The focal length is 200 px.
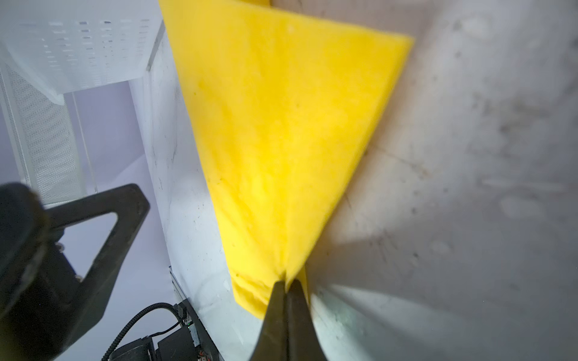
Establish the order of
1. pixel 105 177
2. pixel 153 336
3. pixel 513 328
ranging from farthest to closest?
pixel 105 177 > pixel 153 336 > pixel 513 328

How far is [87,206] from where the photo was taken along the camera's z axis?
99mm

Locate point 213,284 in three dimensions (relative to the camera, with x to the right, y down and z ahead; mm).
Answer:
(-87, 123, 244)

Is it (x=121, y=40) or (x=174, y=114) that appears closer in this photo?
(x=121, y=40)

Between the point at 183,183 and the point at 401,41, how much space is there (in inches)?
10.95

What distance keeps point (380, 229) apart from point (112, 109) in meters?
0.728

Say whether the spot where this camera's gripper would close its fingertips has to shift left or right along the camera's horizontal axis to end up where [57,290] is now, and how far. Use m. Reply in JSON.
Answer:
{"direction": "left", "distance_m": 0.114}

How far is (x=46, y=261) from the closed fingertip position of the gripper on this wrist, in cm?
12.2

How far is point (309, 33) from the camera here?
5.6 centimetres

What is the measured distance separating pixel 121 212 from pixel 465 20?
13.7 cm

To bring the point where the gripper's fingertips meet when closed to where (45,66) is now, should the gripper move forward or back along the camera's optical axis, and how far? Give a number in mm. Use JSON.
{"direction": "forward", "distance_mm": 87}

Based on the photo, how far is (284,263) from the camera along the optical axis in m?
0.094

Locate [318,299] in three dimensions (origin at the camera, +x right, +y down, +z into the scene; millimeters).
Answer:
(16, 56, 97)

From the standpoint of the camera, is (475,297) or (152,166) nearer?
(475,297)

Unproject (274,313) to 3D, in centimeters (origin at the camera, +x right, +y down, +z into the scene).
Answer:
(-0.4, 4.6, 7.2)

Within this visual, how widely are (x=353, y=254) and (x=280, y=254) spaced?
3.5 cm

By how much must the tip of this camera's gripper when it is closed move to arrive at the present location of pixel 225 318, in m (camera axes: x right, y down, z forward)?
(-0.067, 0.102, 0.135)

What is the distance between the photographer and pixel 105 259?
0.332 ft

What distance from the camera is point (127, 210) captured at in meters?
0.098

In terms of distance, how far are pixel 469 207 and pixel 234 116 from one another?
84mm

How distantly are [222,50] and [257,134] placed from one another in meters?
0.035

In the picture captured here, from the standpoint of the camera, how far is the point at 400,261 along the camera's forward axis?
0.063 meters

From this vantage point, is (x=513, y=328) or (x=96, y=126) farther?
(x=96, y=126)

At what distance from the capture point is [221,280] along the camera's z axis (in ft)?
0.699

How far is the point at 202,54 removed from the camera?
9.6 cm

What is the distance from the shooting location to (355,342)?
0.275 ft

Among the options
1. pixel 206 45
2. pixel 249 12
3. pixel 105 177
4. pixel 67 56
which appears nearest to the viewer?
pixel 249 12
